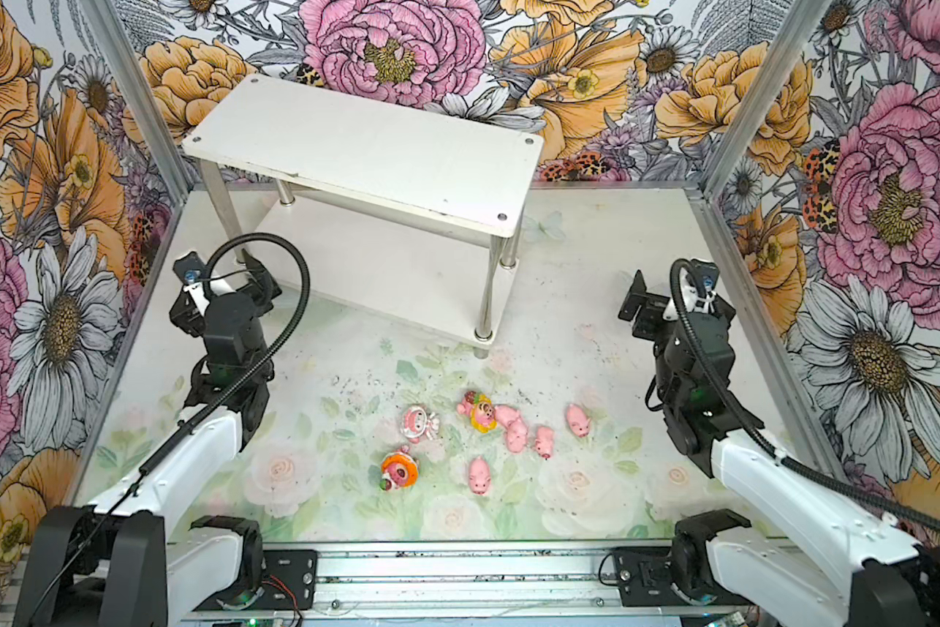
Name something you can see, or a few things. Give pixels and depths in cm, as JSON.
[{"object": "pink bear orange donut toy", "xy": [399, 469], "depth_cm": 80.8}, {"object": "white hooded pink doll toy", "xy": [417, 423], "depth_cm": 85.5}, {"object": "pink bear yellow flower toy", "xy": [481, 408], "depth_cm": 87.6}, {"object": "pink pig toy front", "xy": [479, 471], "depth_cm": 82.6}, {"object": "pink pig toy left pair", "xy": [515, 433], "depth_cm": 85.2}, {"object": "pink pig toy", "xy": [545, 437], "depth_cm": 86.3}]
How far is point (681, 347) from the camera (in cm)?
63.9
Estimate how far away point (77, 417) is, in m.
0.89
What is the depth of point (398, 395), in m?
0.93
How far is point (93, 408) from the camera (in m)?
0.94
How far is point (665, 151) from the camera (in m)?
1.22
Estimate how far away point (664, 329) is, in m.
0.74
